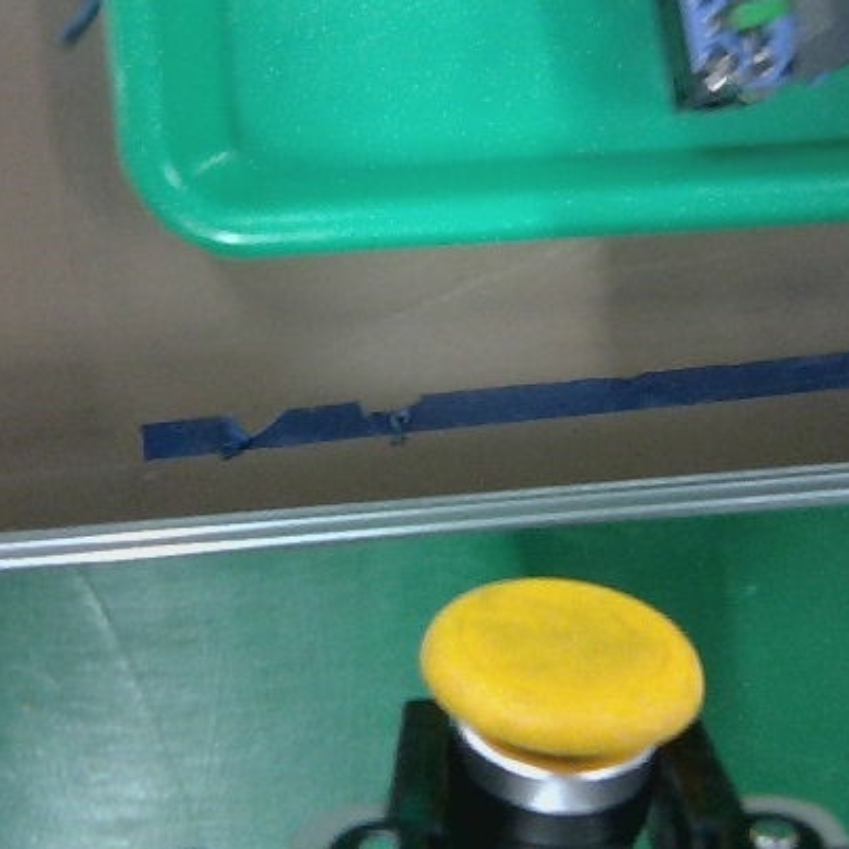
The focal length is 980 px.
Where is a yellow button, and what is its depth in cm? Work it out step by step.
Position in the image: (560, 668)
Endpoints: (423, 672), (702, 672)
Apparent size = 702 - 423 = 279 px
Actual size ≈ 4.2 cm
Distance = focal length · actual size / apparent size = 980 · 4.2 / 279 = 14.8 cm
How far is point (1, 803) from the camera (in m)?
0.21
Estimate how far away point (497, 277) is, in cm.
25.8
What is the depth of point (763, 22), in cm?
22.1
